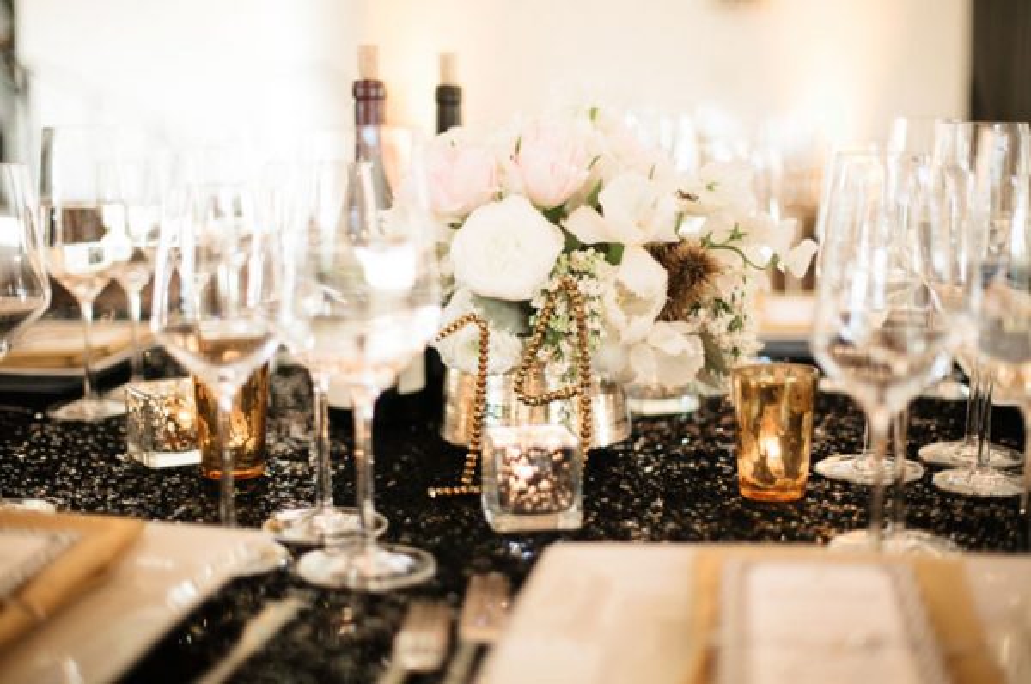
How long would the wine glass seen at (x=373, y=356) be if I held it up to a ruler? (in feet) Digits only.
0.8
Is the gold mercury glass votive seen at (x=774, y=430) small enough across to fit a 0.07ft opening? Yes or no?
No
I'm curious how long the wine bottle seen at (x=372, y=155) is. (in feet) Digits only.
0.9
